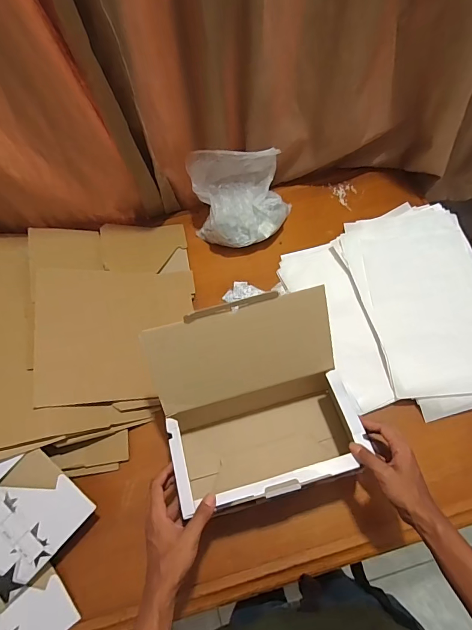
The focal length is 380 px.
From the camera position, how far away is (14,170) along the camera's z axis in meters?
0.660

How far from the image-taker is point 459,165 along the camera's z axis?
94.0cm

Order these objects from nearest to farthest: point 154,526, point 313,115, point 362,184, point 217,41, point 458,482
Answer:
point 154,526 < point 217,41 < point 458,482 < point 313,115 < point 362,184

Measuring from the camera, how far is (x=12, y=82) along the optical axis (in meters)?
0.548

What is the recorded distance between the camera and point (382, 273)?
79.4cm

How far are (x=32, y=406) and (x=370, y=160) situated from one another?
2.924 ft

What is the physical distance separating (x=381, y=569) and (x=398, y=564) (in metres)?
0.059

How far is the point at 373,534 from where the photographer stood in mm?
662

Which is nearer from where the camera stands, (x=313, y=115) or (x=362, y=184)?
(x=313, y=115)

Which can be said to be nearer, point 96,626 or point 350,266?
point 96,626

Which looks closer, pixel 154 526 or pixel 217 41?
pixel 154 526

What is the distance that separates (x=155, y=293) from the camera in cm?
80.7

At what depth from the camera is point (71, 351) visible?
0.708 metres

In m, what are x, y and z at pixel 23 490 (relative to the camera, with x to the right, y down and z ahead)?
(-0.347, 0.285, 0.618)

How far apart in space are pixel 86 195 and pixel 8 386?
0.396m

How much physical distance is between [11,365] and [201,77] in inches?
23.19

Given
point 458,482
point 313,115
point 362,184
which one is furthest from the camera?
point 362,184

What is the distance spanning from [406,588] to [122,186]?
4.486ft

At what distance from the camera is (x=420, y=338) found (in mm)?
738

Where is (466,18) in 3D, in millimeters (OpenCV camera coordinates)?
(347, -446, 570)

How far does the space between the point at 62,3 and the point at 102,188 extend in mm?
331

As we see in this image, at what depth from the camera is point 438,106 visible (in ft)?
2.323

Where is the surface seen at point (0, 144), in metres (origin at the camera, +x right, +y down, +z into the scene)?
(-0.384, -0.277, 0.618)
